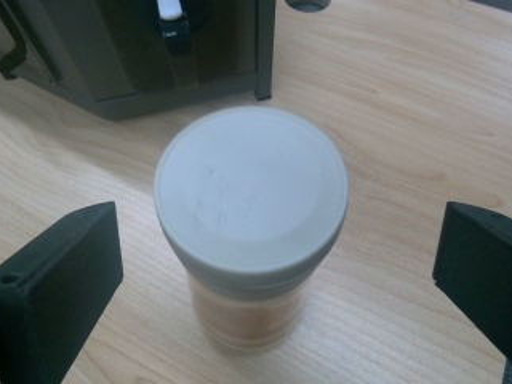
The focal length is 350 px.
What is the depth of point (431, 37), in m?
0.32
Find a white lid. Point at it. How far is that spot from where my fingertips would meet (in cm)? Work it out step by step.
Where the fingertips would meet: pixel (275, 212), depth ~ 11.2 cm
White lid: pixel (252, 181), depth ~ 9.5 cm
Forward = object depth - fingertip depth = 9.5 - 11.2 = -1.7 cm
Right of the fingertips ~ -0.8 cm
Down from the fingertips ~ -0.9 cm
Total distance = sqrt(forward**2 + right**2 + down**2) = sqrt((-1.7)**2 + (-0.8)**2 + (-0.9)**2) = 2.1 cm
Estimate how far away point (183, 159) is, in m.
0.10
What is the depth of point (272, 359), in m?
0.19
